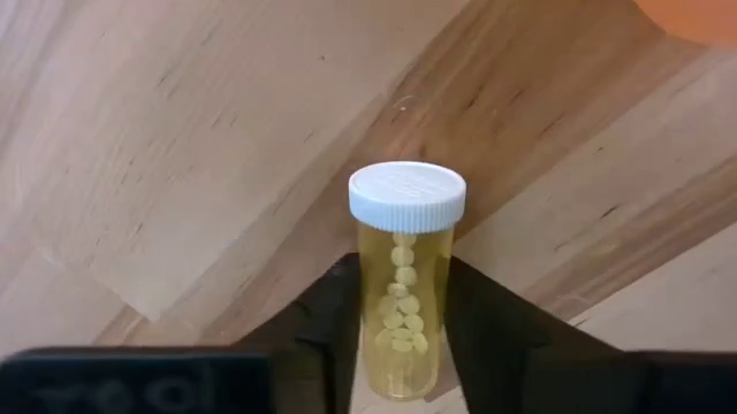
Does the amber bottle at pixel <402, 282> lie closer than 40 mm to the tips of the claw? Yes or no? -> Yes
